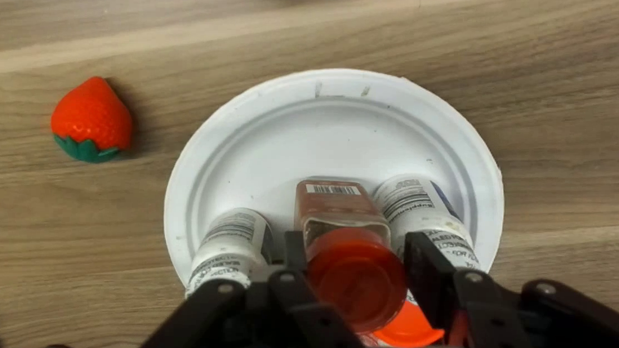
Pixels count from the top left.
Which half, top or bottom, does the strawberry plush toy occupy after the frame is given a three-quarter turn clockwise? bottom
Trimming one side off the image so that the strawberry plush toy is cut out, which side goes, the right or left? left
